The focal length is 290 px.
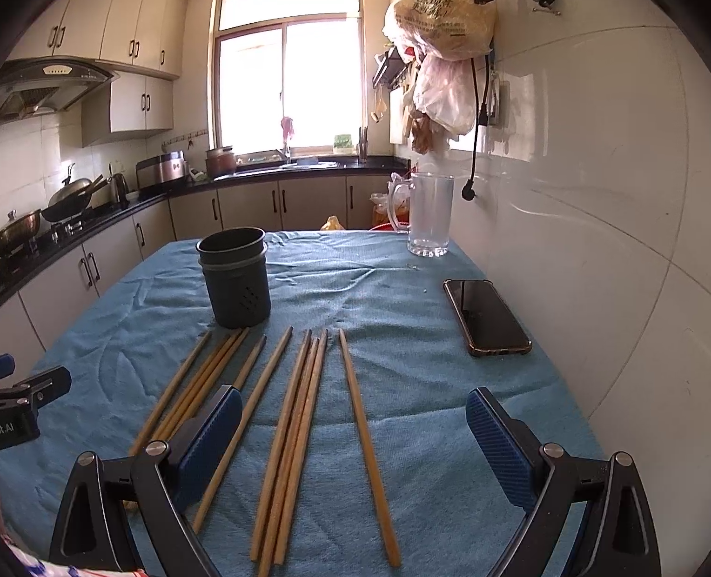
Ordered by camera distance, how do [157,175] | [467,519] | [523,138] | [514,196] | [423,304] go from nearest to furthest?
[467,519]
[423,304]
[523,138]
[514,196]
[157,175]

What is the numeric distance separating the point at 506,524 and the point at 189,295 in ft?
1.55

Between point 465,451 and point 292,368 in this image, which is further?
point 292,368

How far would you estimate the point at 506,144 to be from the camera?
0.50 metres

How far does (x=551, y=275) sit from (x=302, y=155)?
192.9cm

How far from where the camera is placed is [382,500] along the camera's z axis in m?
0.15

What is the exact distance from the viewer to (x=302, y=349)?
0.28m

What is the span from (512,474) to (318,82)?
7.490 feet

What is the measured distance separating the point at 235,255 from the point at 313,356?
13.3 centimetres

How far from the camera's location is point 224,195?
1454 millimetres

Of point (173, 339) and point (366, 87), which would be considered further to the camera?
point (366, 87)

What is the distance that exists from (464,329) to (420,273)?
0.16m

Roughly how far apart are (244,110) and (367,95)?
927 mm

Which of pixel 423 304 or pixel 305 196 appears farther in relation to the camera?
pixel 305 196

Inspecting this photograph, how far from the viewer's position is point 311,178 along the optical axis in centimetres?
144.2

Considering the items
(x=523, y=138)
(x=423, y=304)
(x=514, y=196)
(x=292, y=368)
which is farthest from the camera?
(x=514, y=196)

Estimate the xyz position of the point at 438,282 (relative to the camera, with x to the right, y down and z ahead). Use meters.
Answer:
(0.126, -0.009, 0.424)

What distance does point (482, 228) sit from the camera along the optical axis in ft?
2.21

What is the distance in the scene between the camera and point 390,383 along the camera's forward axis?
249mm

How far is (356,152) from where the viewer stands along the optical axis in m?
1.89

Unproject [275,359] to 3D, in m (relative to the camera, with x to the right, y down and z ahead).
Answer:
(-0.080, 0.070, 0.271)

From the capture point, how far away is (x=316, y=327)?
1.068 ft

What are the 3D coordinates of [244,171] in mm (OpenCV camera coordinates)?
(-793, -860, 1840)
